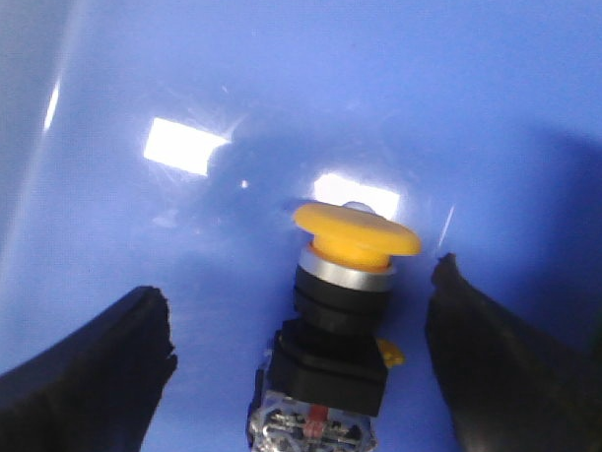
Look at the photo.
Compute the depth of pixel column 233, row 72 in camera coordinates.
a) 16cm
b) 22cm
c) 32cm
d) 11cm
a

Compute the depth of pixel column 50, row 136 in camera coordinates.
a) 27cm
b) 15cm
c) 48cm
b

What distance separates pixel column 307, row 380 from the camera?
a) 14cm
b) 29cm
a

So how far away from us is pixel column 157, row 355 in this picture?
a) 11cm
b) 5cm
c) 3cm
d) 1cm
a

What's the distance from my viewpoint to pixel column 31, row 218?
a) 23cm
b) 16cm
b

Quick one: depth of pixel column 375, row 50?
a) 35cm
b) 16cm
b

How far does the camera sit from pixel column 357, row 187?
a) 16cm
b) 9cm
a

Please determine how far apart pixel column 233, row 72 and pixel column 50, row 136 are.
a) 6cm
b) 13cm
a

